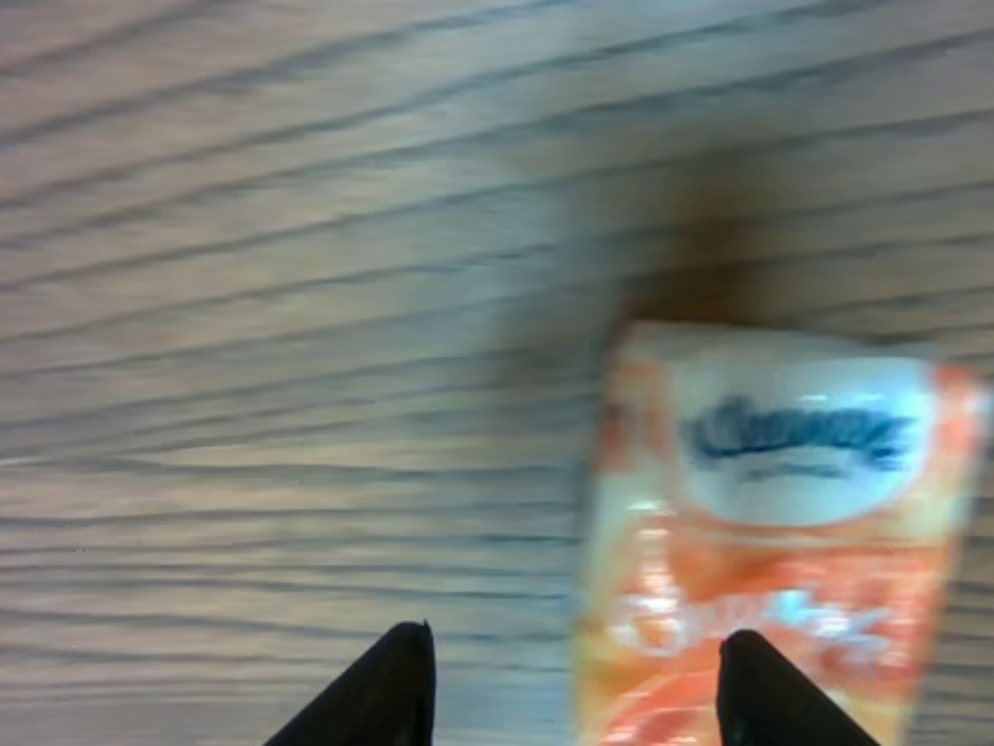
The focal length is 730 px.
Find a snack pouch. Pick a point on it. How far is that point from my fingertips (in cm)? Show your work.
Where the fingertips would meet: pixel (581, 665), depth ≈ 9.5 cm
Snack pouch: pixel (791, 443), depth ≈ 11.7 cm
Ahead = object depth - fingertip depth = 11.7 - 9.5 = 2.2 cm
Right of the fingertips ≈ 3.4 cm
Down from the fingertips ≈ -2.8 cm
Total distance = sqrt(ahead^2 + right^2 + down^2) = sqrt(2.2^2 + 3.4^2 + (-2.8)^2) = 4.9 cm
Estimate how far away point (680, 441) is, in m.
0.120
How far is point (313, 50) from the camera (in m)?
0.114
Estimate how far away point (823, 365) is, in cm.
11.7
